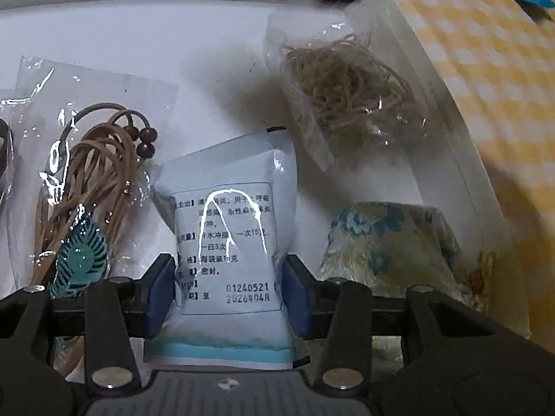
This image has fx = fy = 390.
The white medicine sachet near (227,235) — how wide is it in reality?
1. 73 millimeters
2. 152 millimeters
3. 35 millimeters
3

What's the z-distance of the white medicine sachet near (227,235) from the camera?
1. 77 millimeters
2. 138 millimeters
2

